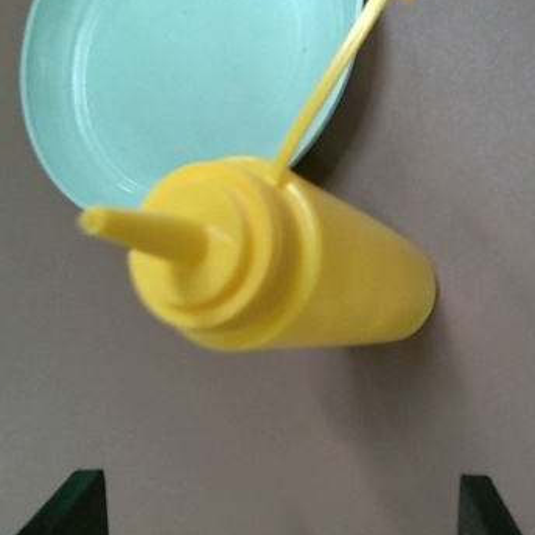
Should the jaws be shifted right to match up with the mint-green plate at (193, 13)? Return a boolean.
false
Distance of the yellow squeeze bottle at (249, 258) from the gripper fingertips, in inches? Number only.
2.8
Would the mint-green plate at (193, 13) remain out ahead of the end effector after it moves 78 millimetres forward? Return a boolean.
true
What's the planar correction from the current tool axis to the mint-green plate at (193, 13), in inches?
2.3 left, 7.0 up
